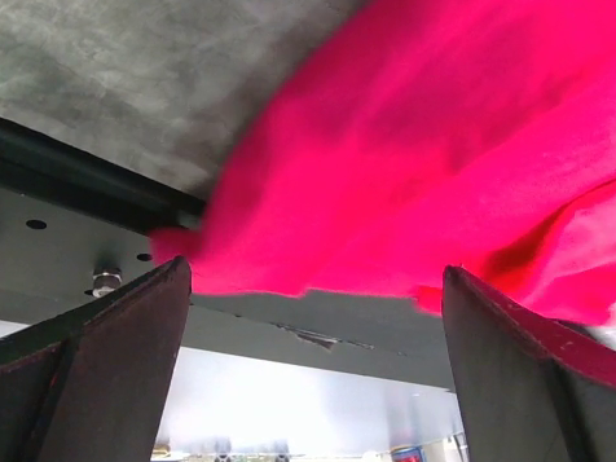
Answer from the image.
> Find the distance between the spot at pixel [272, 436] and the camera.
0.653 metres.
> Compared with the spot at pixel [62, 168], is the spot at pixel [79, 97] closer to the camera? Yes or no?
Yes.
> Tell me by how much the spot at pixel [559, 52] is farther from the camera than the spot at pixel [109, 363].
0.033 metres.
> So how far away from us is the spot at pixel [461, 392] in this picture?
0.126 metres.
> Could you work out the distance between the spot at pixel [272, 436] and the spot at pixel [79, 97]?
0.594 metres.
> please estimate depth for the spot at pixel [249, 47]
0.129 metres.
